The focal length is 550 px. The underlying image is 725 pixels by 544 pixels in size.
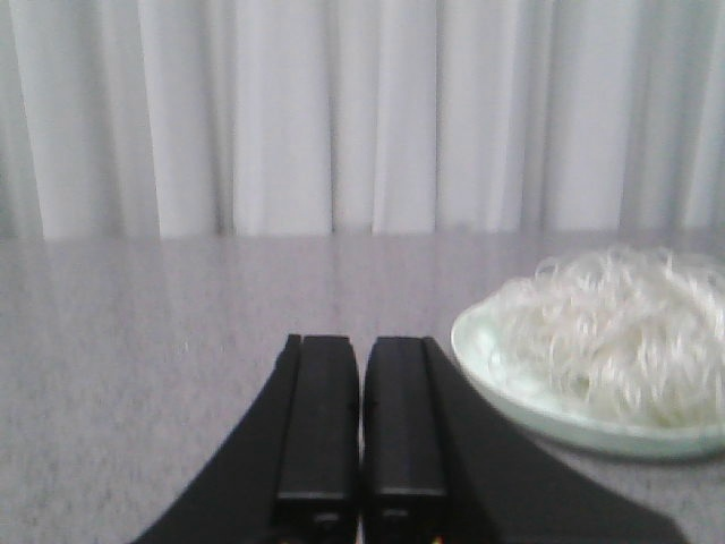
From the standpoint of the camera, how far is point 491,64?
2.238 feet

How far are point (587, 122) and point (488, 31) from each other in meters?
0.169

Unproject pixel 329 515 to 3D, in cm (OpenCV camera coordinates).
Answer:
(-0.4, 3.5, 7.2)

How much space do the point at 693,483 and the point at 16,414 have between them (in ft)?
1.179

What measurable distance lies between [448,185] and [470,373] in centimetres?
44.1

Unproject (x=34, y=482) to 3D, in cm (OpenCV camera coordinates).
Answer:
(-15.6, 11.2, 26.5)

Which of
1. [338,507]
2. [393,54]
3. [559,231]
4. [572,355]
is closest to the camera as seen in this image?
[338,507]

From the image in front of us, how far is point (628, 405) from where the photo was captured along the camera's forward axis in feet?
0.911

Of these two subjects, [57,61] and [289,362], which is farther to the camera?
[57,61]

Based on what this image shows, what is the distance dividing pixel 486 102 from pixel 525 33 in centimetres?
8.8

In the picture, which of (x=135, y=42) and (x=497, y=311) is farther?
(x=135, y=42)

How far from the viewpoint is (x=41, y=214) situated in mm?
704

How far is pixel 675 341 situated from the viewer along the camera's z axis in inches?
11.22

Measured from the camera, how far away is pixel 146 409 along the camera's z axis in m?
0.325

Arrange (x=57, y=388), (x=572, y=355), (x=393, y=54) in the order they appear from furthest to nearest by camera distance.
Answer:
(x=393, y=54), (x=57, y=388), (x=572, y=355)

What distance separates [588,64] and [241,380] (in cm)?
57.5

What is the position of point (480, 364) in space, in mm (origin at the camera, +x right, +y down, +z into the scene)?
(73, 73, 345)

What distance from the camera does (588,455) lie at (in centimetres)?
28.1

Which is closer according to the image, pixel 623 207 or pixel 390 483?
pixel 390 483

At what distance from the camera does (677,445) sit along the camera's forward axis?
269 millimetres

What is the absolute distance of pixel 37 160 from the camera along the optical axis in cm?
67.9

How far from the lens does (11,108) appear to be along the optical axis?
670 mm

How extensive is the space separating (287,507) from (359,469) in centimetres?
1.7
